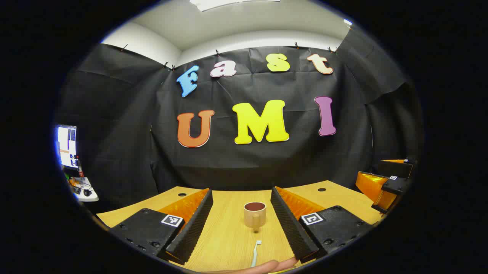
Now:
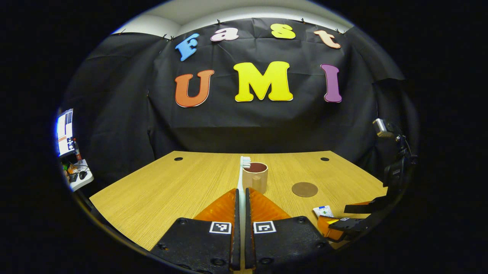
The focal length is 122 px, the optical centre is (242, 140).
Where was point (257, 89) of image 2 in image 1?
[255, 131]
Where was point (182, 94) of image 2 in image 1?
[184, 133]
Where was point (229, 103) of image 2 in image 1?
[229, 146]
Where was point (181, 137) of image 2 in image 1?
[184, 176]
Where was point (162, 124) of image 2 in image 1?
[165, 160]
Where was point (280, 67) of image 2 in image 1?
[276, 106]
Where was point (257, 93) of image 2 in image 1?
[255, 135]
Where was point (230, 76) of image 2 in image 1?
[230, 118]
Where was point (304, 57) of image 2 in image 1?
[298, 91]
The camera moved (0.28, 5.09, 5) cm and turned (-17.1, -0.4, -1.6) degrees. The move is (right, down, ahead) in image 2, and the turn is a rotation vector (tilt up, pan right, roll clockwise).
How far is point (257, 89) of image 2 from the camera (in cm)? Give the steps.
In image 1: (255, 131)
Lens distortion: too large to triangulate
Estimated depth ~ 62.8 cm
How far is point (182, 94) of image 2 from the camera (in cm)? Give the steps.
In image 1: (184, 133)
Lens distortion: too large to triangulate
Estimated depth ~ 69.6 cm
